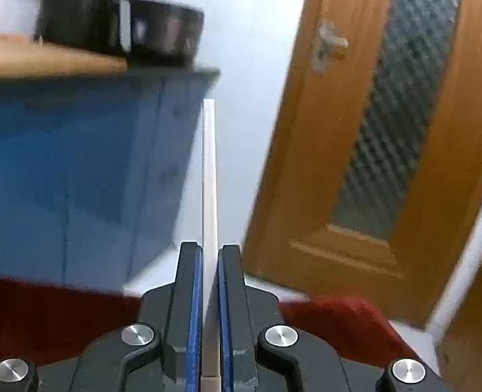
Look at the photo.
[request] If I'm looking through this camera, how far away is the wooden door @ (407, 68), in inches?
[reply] Roughly 51.3 inches.
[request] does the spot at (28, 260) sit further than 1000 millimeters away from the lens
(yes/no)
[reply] no
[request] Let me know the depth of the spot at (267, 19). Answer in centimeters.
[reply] I'd estimate 138.1 centimeters.
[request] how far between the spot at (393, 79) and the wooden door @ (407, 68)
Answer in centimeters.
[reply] They're about 6.8 centimeters apart.
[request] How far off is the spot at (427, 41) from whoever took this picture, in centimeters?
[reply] Depth: 125.6 centimeters.
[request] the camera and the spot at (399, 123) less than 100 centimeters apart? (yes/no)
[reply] no
